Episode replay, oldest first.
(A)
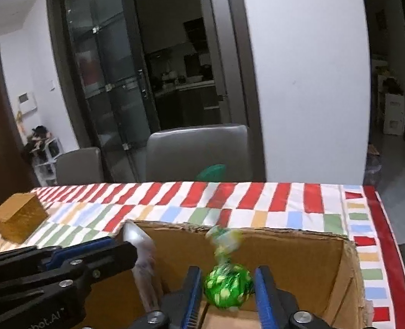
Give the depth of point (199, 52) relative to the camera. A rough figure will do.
about 343 cm

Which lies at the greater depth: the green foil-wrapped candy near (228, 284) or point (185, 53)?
point (185, 53)

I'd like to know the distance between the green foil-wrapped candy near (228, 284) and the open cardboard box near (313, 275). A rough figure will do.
about 14 cm

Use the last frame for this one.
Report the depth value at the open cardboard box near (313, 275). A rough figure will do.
about 19 cm

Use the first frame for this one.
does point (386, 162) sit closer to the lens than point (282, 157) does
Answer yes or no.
no

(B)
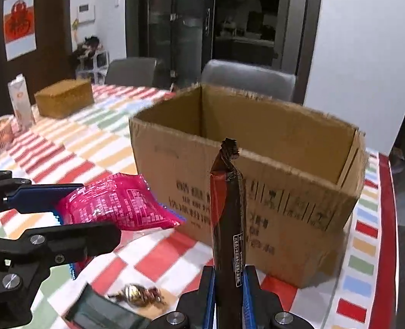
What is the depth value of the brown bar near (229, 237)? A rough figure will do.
about 10 cm

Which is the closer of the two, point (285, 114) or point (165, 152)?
point (165, 152)

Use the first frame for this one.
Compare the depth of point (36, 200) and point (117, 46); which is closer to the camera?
point (36, 200)

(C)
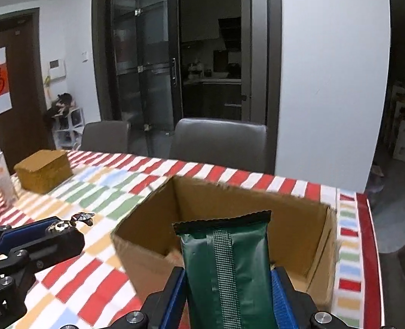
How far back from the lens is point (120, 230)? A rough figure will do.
about 25 cm

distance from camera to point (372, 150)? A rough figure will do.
about 109 cm

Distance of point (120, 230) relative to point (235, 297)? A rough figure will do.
about 19 cm

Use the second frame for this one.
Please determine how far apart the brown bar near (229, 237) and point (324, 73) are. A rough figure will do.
about 133 cm

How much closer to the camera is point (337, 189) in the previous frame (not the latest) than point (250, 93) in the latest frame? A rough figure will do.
146 cm

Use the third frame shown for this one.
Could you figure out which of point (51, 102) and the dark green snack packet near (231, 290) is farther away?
point (51, 102)

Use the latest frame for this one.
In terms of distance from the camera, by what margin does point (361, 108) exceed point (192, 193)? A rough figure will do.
about 70 cm

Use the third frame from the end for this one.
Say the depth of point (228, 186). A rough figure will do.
about 57 cm

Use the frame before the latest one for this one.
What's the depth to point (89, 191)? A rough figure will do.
about 13 cm

